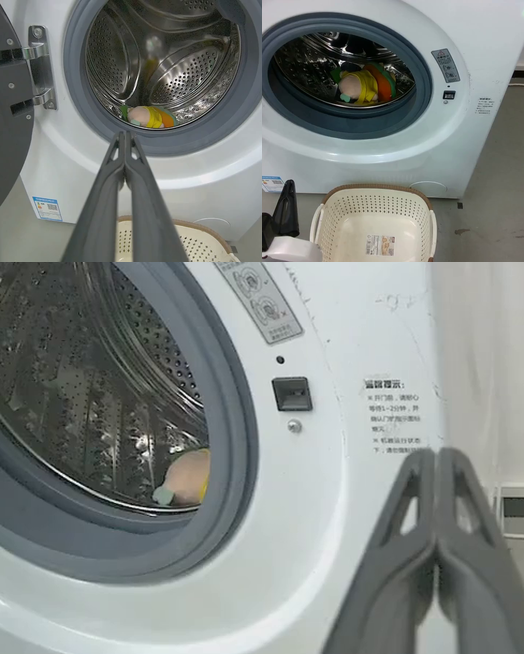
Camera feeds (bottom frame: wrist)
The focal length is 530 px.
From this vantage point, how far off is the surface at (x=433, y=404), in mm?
273 mm

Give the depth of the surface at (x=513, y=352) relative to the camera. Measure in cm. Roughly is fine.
74 cm

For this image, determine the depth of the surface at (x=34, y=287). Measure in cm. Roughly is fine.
63 cm

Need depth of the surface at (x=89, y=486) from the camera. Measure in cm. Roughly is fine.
61 cm

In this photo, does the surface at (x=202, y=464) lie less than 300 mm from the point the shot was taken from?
Nope

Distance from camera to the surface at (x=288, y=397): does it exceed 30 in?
Nope

